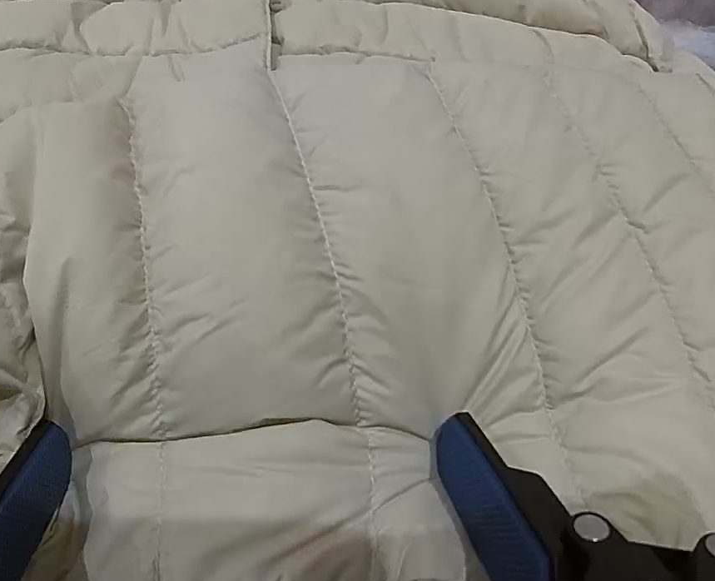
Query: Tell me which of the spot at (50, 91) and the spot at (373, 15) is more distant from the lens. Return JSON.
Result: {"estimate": "spot at (373, 15)"}
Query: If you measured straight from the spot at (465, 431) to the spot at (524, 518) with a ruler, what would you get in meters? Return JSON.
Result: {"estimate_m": 0.026}
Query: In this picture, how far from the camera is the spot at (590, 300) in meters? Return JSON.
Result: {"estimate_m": 0.129}
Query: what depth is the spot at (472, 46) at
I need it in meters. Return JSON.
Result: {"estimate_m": 0.193}
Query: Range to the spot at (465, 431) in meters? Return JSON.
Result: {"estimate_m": 0.100}
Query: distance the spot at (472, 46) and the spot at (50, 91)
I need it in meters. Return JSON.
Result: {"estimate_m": 0.165}
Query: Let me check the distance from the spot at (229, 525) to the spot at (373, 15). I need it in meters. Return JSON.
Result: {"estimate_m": 0.191}
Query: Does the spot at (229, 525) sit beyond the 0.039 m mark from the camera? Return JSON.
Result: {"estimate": true}
